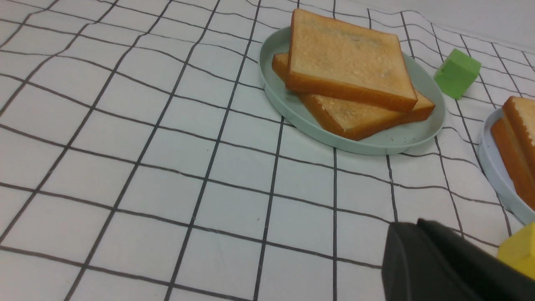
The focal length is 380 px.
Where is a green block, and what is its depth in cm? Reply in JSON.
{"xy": [457, 72], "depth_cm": 39.6}
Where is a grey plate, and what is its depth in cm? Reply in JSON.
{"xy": [491, 160], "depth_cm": 33.0}
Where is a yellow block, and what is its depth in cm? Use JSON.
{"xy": [517, 248], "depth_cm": 25.6}
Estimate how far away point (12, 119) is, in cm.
25.8
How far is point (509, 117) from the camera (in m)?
0.35
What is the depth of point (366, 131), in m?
0.32
